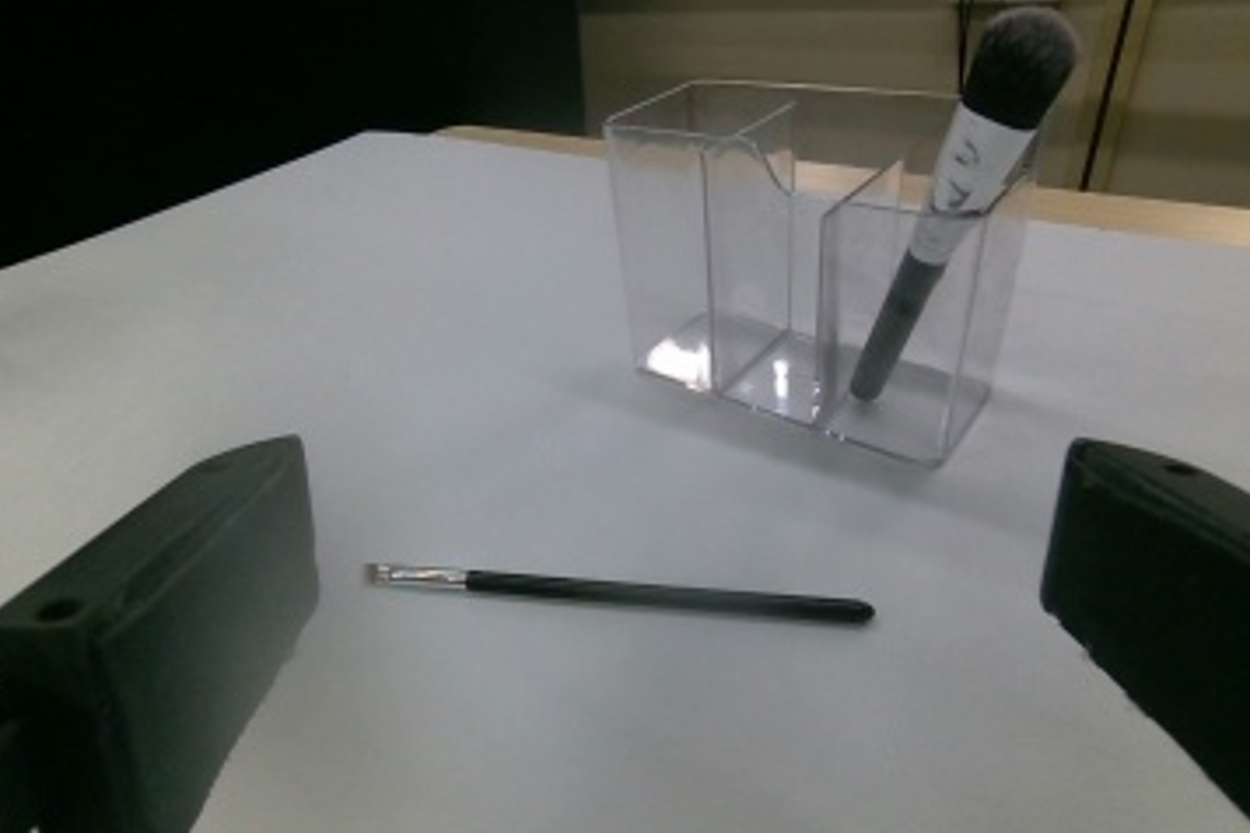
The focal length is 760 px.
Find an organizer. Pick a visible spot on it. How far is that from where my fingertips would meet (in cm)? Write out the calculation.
Where the fingertips would meet: pixel (667, 470), depth: about 11.2 cm
Organizer: pixel (772, 187), depth: about 22.6 cm
Forward = object depth - fingertip depth = 22.6 - 11.2 = 11.4 cm
Right of the fingertips: about 4.0 cm
Down from the fingertips: about -7.6 cm
Straight-line distance = sqrt(forward^2 + right^2 + down^2) = sqrt(11.4^2 + 4.0^2 + (-7.6)^2) = 14.3 cm
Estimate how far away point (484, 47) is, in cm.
127.7
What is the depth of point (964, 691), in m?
0.181
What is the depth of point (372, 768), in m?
0.183
